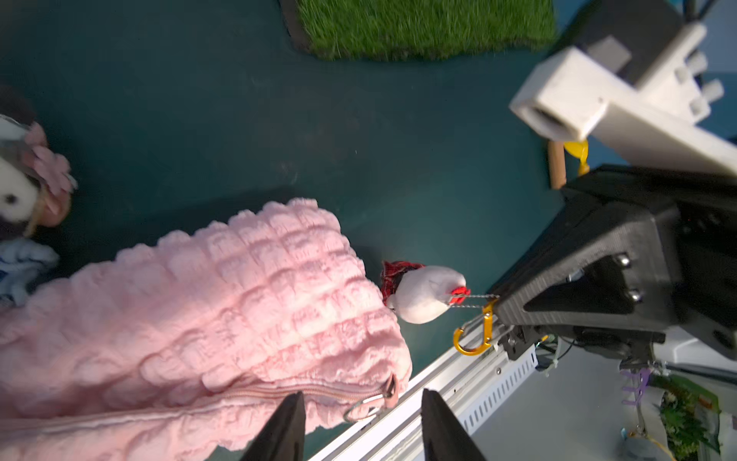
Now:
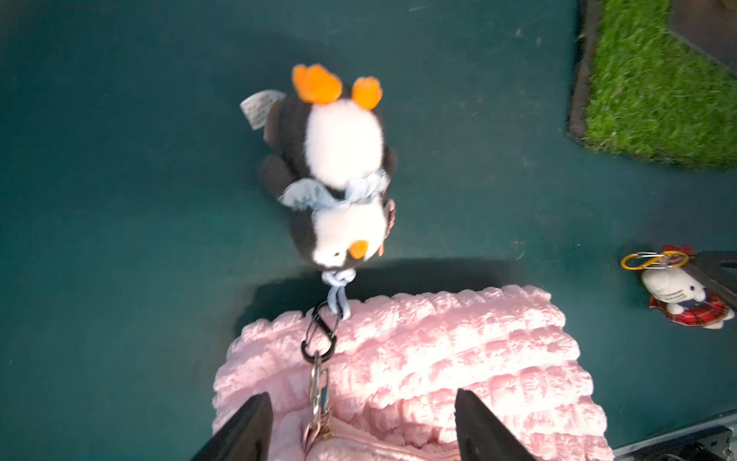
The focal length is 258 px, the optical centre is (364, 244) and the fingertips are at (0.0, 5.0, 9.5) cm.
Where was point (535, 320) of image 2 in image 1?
[284, 226]
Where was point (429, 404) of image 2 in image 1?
[174, 353]
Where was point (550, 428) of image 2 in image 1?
[322, 322]
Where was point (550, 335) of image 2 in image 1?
[302, 233]
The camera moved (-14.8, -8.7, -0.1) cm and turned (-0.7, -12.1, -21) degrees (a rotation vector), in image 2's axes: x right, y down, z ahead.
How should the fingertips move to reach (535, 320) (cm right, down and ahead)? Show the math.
Same point in image 1: (284, 226)
Lens distortion: small
Corrected for the turn = (284, 226) rotated by (0.7, 12.1, 21) degrees = (351, 207)
Parallax in x = 351 - 535 = -184 px
Pixels from centre = 351 - 364 = -13 px
Depth = (focal length * move right - pixels from centre * move ahead) / parallax = (258 * (-14.8) - (-13) * (-0.1)) / (-184) = (-3818.4 - 1.3) / (-184) = -3819.7 / (-184) = 20.8 cm
Right of the camera ≈ 13.8 cm
Down from the camera ≈ 5.7 cm
Offset = (right, down, depth) - fingertips = (13.8, 5.7, 20.8) - (0.0, 5.0, 9.5) = (13.8, 0.7, 11.3) cm
Would the fingertips close on that exact spot? no
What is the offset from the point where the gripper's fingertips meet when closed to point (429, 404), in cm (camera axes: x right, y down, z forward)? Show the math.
Same point in image 1: (174, 353)
Lens distortion: small
Corrected for the turn = (174, 353) rotated by (0.7, 12.1, 21) degrees = (226, 279)
Parallax in x = 226 - 429 = -203 px
Pixels from centre = 226 - 364 = -138 px
Depth = (focal length * move right - pixels from centre * move ahead) / parallax = (258 * (-14.8) - (-138) * (-0.1)) / (-203) = (-3818.4 - 13.8) / (-203) = -3832.2 / (-203) = 18.9 cm
Right of the camera ≈ 4.8 cm
Down from the camera ≈ 11.0 cm
Offset = (right, down, depth) - fingertips = (4.8, 11.0, 18.9) - (0.0, 5.0, 9.5) = (4.8, 6.0, 9.4) cm
Would the fingertips close on that exact spot? no
